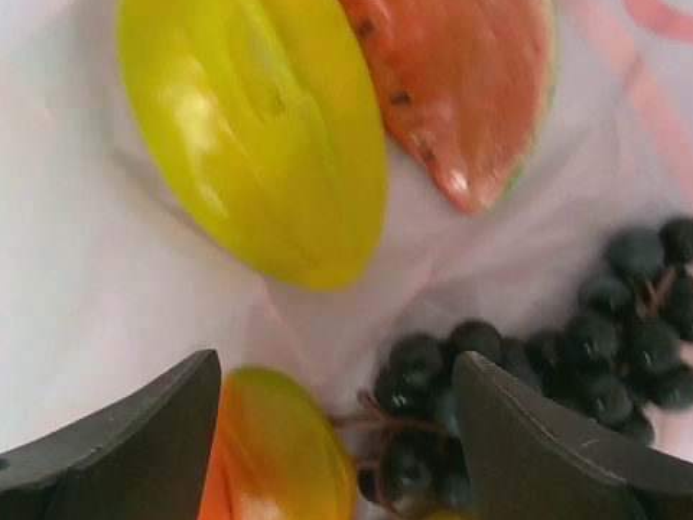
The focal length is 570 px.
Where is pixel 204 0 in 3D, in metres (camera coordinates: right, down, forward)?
(-0.033, -0.059, 0.133)

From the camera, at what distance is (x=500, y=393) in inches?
4.25

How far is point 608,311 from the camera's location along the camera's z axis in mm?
189

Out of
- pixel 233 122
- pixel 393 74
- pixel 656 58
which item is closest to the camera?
pixel 233 122

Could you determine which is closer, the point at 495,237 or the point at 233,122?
the point at 233,122

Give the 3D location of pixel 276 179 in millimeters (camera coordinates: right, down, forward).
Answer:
(-17, -20, 141)

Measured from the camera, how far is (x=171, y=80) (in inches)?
5.40

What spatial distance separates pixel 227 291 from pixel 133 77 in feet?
0.231

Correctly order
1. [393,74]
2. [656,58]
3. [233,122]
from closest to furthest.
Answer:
[233,122], [393,74], [656,58]

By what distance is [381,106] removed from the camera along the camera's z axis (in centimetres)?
17.1

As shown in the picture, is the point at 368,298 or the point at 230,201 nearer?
the point at 230,201

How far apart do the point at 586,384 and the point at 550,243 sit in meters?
0.049

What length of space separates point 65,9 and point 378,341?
0.450 ft

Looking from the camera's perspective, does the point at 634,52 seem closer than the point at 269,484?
No

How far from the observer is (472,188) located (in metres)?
0.178

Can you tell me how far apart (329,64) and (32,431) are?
0.150 metres

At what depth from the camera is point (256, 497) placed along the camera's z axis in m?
0.147

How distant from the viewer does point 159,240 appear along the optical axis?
0.177 m

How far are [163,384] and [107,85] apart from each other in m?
0.099

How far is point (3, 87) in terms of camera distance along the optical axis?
0.164 meters

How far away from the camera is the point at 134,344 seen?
0.596ft

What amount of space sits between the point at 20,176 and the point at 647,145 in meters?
0.203

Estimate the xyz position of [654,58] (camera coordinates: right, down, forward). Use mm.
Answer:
(103, -67, 192)
